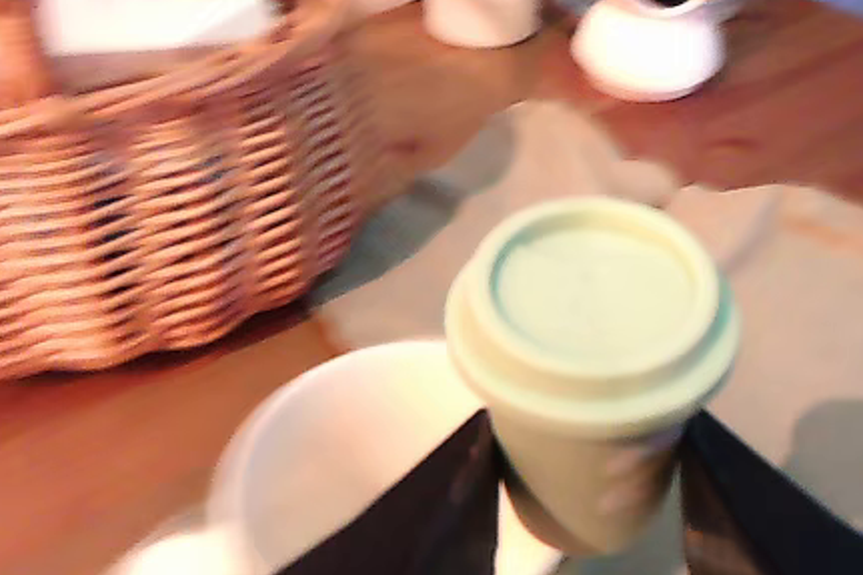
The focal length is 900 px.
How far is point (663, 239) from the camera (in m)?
0.113
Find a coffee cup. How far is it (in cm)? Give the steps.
Pixel: (589, 315)
Opposite edges: (491, 414), (736, 310)
Span in pixels = √((736 − 491)² + (414 − 310)²) = 266 px
Real span ≈ 3.1 cm
Depth = focal length × real span / span in pixels = 900 × 3.1 / 266 = 10.5 cm
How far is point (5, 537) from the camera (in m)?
0.273
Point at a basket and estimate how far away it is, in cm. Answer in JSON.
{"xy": [99, 227], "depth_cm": 27.6}
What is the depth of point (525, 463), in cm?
11.1
